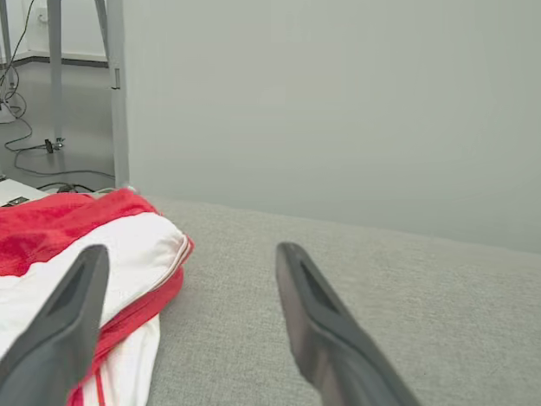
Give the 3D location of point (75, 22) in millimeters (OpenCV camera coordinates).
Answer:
(-1267, -1203, 2646)

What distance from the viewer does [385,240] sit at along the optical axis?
0.470m

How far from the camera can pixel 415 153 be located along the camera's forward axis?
675 mm

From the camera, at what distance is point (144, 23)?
640mm

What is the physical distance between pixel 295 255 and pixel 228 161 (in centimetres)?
63.0

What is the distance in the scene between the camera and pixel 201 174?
2.429ft

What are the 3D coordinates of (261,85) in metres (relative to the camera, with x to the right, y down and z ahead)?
(-0.015, -0.177, 0.658)

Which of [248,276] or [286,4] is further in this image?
[286,4]

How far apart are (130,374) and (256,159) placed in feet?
1.677

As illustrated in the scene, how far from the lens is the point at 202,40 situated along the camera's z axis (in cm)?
64.0

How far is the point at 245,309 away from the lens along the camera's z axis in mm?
327

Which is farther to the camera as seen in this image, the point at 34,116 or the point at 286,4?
the point at 34,116

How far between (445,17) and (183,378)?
1.799 feet

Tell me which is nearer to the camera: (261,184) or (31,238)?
(31,238)

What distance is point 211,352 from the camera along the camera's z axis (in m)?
0.283

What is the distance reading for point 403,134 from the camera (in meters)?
0.666

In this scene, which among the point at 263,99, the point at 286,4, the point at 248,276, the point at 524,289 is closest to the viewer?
the point at 248,276

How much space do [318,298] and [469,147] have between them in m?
0.638

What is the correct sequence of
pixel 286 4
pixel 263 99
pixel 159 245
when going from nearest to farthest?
1. pixel 159 245
2. pixel 286 4
3. pixel 263 99

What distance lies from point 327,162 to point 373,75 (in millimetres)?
138

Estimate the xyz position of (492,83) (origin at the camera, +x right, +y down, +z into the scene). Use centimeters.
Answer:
(28.1, -15.3, 62.3)

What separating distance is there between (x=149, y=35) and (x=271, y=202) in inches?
13.17

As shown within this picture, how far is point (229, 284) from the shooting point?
353mm
